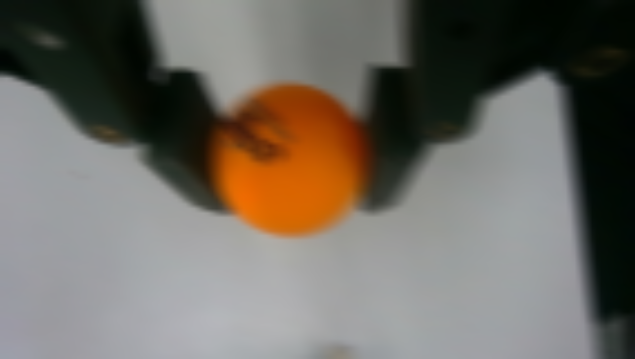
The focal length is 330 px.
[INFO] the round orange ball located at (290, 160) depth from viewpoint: 3.3 inches
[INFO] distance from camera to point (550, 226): 8.0 inches
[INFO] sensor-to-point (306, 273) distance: 7.5 inches
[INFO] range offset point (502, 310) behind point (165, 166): 5.0 inches
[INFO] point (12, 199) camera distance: 6.8 inches
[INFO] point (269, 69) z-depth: 7.1 inches
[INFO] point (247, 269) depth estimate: 7.4 inches
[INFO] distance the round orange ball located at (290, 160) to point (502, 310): 7.6 inches
